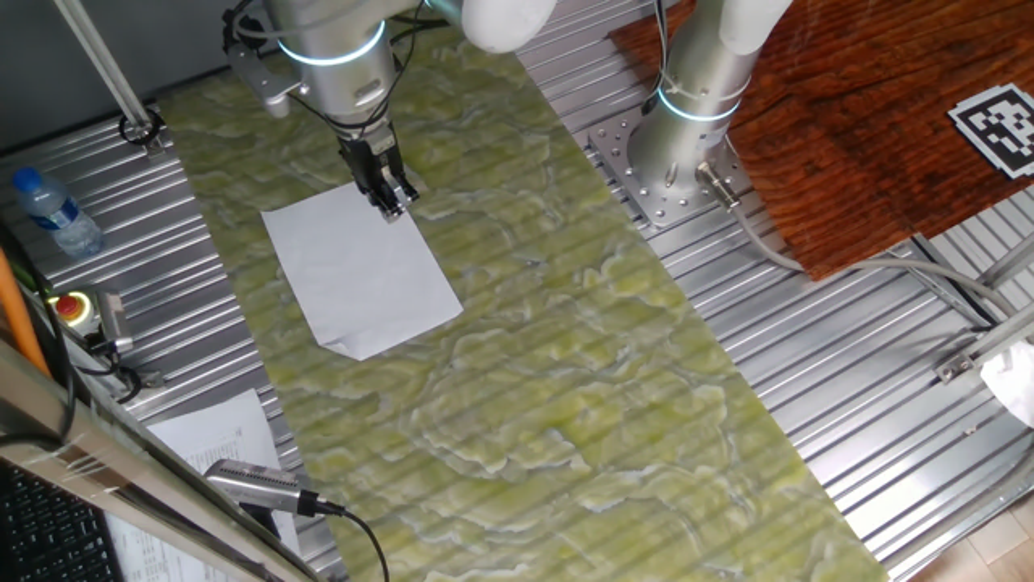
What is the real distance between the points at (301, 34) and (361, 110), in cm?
10.7
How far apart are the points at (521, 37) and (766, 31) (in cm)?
46.1
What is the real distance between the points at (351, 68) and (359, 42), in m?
0.029
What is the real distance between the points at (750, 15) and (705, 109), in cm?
18.0
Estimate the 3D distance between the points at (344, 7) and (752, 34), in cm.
54.7
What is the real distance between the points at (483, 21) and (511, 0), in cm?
2.7
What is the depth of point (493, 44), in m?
0.628
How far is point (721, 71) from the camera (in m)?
0.996
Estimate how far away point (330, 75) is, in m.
0.692
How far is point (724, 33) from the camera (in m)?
0.936
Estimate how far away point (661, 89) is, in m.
1.096
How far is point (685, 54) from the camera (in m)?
1.004
